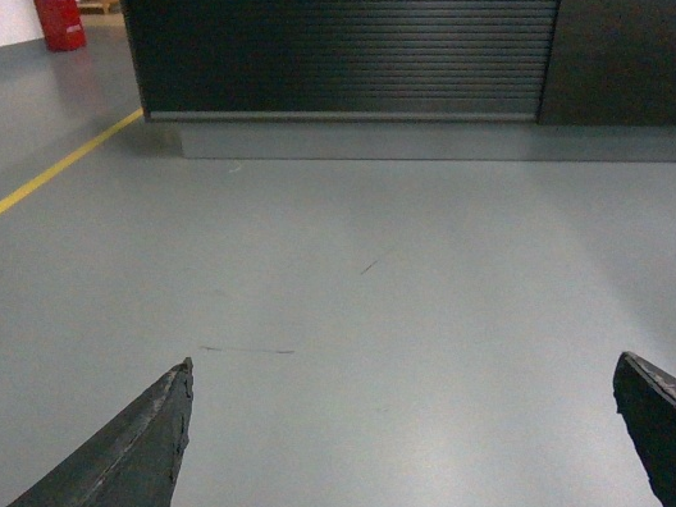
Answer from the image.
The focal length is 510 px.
Input: Estimate the distance between the camera and point (368, 426).
Output: 0.82 meters
Input: Is point (332, 430) nearer the camera than point (145, 82), or is it the reverse?
Output: point (332, 430)
Input: I want to know how far point (516, 13) is from the camera.
Output: 1.52 meters
Input: Checking: how far is point (483, 65) from my camera right now?
Output: 1.60 meters
Input: camera to point (115, 489) longer than camera to point (414, 3)? (Y/N)
Output: N
